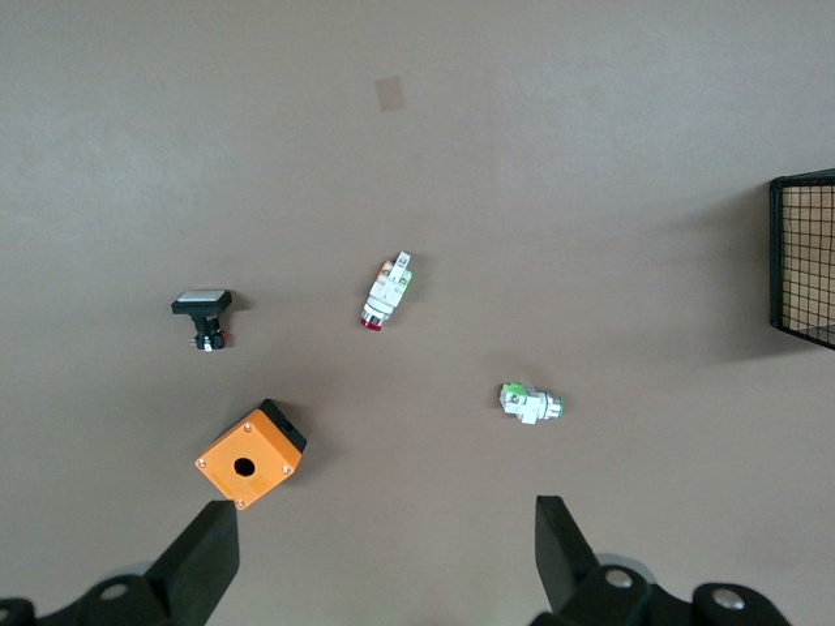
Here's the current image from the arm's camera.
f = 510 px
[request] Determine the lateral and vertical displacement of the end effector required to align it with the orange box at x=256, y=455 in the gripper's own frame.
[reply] left 6.1 in; down 4.1 in
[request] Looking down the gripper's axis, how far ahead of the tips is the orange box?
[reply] around 13.1 in
